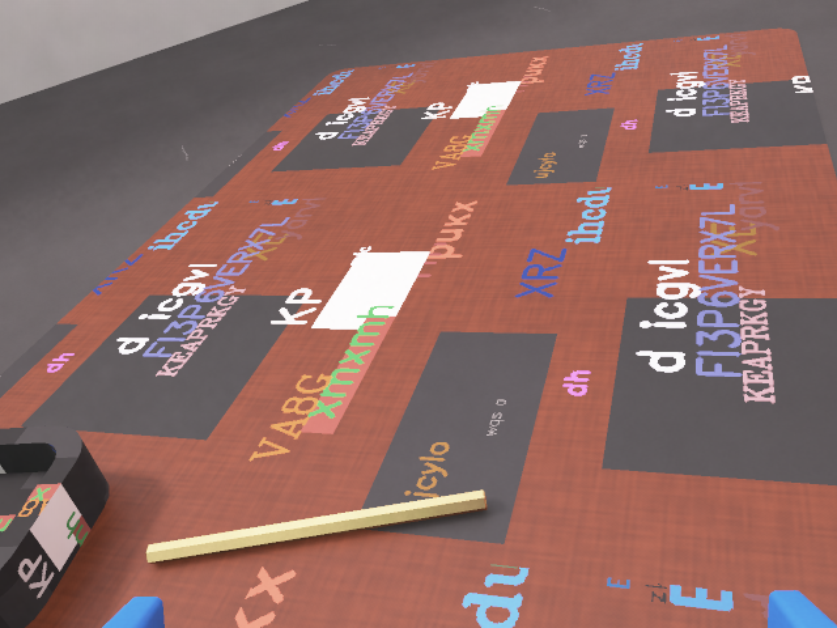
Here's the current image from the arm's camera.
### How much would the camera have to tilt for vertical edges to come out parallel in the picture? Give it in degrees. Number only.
33

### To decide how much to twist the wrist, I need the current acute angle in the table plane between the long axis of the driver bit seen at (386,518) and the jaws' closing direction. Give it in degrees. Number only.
3

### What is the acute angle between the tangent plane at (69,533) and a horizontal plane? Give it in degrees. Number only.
90

